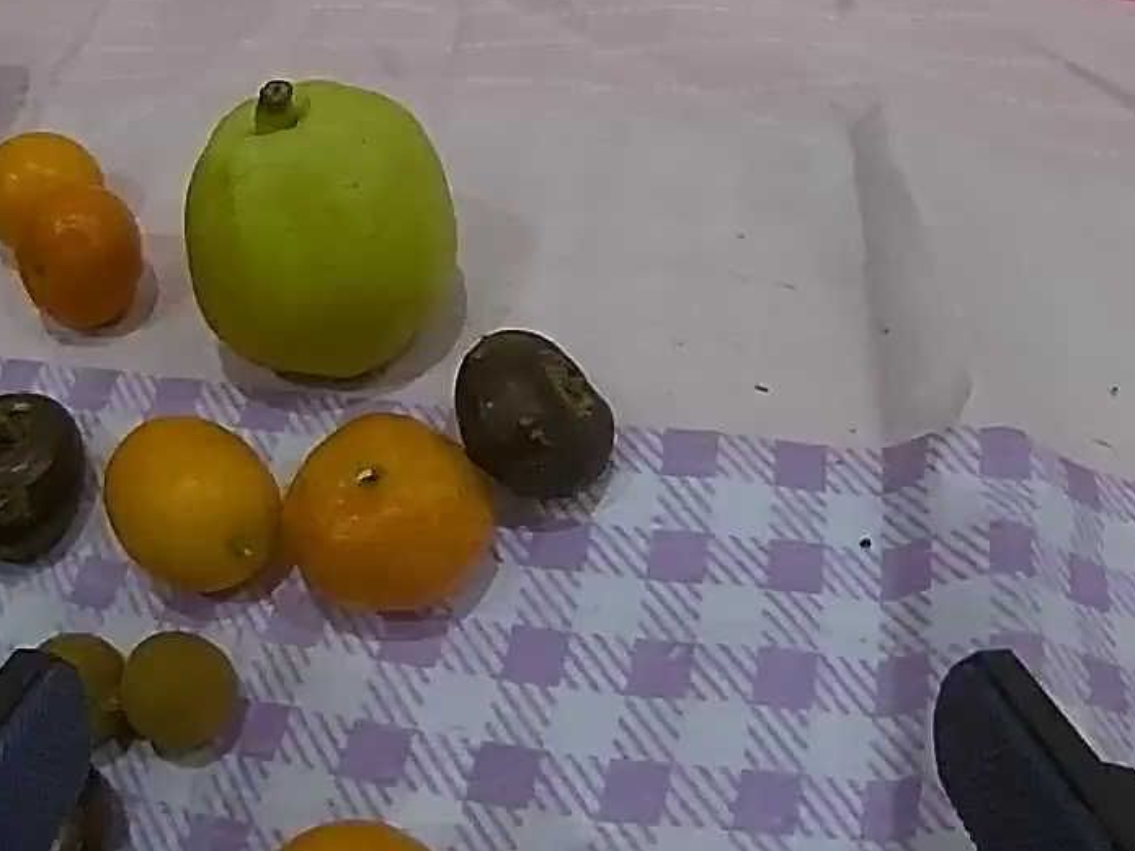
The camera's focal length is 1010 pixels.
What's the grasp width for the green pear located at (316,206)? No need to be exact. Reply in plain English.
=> About 60 millimeters, judging by the image.
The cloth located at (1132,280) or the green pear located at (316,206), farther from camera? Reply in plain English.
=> I think the cloth.
